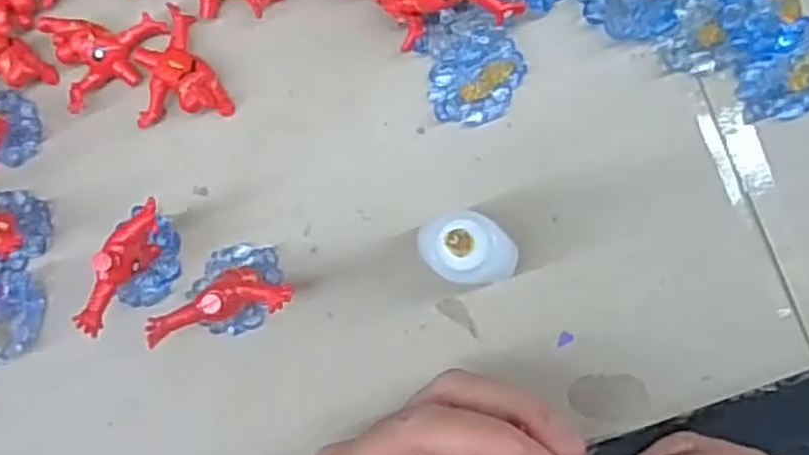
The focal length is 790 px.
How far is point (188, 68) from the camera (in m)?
0.306
